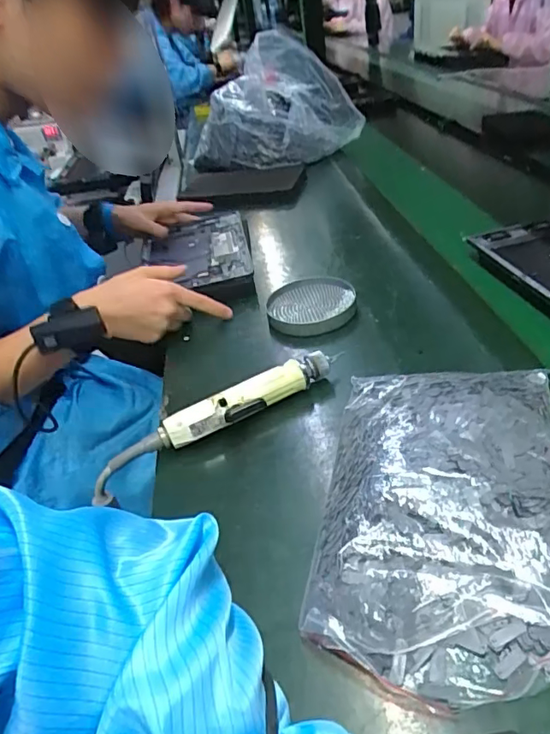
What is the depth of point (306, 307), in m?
0.645
